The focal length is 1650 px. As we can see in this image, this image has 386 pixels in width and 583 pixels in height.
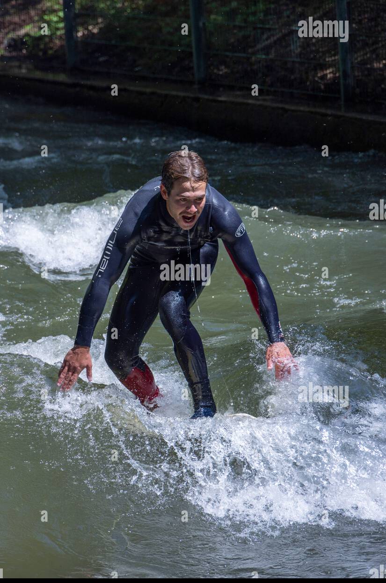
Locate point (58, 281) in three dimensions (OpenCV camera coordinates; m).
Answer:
(-1.25, -0.10, 15.30)

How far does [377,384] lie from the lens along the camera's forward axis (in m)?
10.4

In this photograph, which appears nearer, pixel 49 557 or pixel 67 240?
pixel 49 557

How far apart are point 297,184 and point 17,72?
1228 centimetres

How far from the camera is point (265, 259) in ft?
51.1

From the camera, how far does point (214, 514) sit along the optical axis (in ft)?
27.6

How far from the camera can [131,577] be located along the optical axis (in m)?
7.46

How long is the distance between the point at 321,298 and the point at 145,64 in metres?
13.8

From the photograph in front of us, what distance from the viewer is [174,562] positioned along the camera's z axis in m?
7.72

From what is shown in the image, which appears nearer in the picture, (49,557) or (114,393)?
(49,557)

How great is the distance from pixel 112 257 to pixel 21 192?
1052 cm

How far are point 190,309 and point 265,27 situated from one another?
991cm

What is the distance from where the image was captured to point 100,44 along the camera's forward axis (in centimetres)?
2822

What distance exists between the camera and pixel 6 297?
1446 cm

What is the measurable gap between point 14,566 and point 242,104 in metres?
15.9

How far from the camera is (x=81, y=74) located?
2873 cm

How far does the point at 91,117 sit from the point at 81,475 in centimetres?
1777

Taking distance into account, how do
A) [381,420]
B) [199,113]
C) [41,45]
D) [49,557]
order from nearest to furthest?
[49,557] < [381,420] < [199,113] < [41,45]

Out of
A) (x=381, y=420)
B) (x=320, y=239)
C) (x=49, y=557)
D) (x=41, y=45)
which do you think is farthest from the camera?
(x=41, y=45)

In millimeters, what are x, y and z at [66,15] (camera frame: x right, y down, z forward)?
(-2160, -4711, 28172)

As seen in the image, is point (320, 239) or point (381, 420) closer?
point (381, 420)

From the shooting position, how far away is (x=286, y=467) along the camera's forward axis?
8.91 m

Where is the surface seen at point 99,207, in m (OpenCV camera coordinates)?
(-1.00, -0.89, 17.59)
